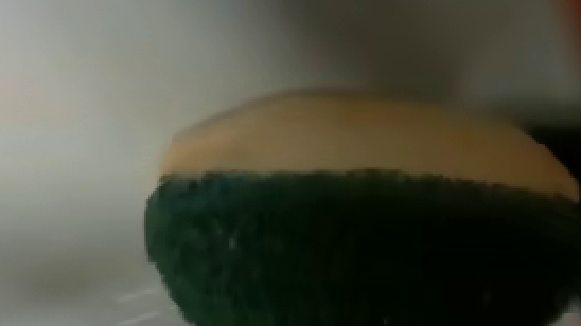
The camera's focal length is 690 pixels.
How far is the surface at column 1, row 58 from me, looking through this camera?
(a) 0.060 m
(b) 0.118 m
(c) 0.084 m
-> c
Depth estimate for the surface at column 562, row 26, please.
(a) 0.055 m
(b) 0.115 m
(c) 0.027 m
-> b
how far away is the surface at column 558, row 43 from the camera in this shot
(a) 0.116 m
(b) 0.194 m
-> a
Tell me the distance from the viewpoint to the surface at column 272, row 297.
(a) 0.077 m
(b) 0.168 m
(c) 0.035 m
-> a
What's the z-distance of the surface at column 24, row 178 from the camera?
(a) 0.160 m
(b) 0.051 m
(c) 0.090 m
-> c
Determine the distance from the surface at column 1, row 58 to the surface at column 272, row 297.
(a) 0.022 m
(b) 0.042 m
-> b
